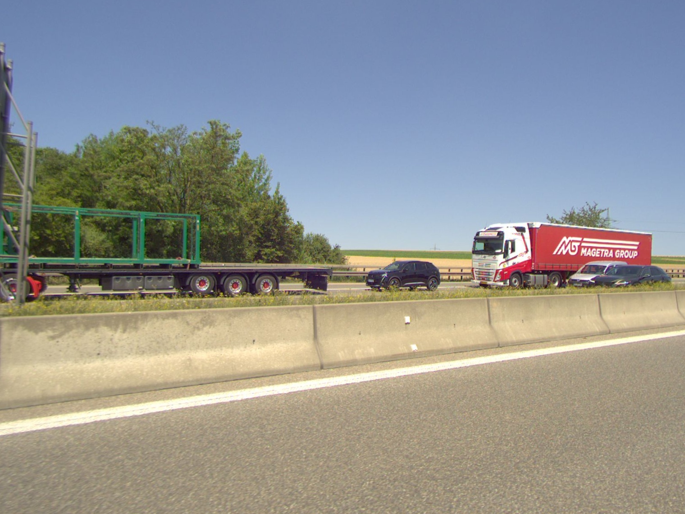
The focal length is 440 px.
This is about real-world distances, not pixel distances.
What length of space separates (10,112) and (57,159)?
37277 millimetres

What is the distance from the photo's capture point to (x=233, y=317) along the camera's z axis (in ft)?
18.2

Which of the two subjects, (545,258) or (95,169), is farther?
(95,169)

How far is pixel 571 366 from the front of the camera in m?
6.31

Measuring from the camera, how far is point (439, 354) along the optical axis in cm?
689

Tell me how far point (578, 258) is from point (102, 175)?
36392mm

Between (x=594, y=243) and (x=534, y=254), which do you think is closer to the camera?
(x=534, y=254)

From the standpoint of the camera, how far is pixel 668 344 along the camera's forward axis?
812 cm

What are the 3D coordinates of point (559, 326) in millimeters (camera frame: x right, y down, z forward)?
(4319, 1320, 8907)

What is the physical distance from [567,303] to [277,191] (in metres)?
32.3

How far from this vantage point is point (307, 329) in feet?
19.9

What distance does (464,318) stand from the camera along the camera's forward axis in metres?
7.64

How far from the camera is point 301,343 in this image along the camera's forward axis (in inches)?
232

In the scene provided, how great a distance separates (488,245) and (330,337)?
2380 cm

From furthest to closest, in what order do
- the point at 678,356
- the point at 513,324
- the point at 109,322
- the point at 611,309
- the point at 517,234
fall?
1. the point at 517,234
2. the point at 611,309
3. the point at 513,324
4. the point at 678,356
5. the point at 109,322

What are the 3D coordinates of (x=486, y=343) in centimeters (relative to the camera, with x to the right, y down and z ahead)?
(245, 142, 763)

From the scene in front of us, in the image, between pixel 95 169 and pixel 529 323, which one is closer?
pixel 529 323

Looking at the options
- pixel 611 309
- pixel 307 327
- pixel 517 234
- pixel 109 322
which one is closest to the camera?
pixel 109 322

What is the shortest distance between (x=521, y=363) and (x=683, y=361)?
261 centimetres

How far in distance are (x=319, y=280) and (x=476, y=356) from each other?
13664 millimetres

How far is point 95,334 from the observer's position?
474 cm

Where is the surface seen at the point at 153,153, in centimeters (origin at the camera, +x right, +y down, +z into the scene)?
(-1511, -788, 3510)

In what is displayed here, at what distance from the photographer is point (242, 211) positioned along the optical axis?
34.2 meters
